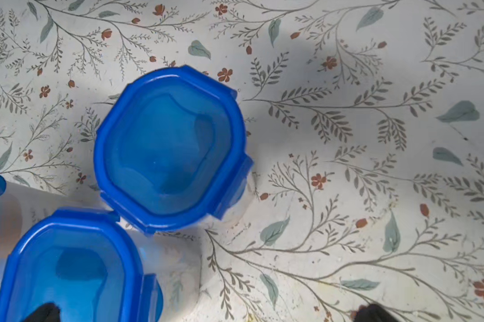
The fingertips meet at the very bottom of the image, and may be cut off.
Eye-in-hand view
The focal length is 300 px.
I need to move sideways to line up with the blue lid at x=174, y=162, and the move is 0.9 in to the left.
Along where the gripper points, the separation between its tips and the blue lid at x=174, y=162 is 3.5 in.
